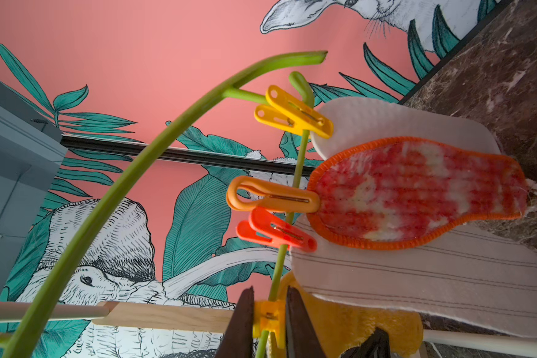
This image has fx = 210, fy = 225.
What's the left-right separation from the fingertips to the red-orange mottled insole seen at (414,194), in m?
0.108 meters to the right.
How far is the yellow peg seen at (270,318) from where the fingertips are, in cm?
2.3 centimeters away.
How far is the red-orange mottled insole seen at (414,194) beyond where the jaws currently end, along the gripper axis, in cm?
The red-orange mottled insole seen at (414,194) is 7.0 centimeters ahead.
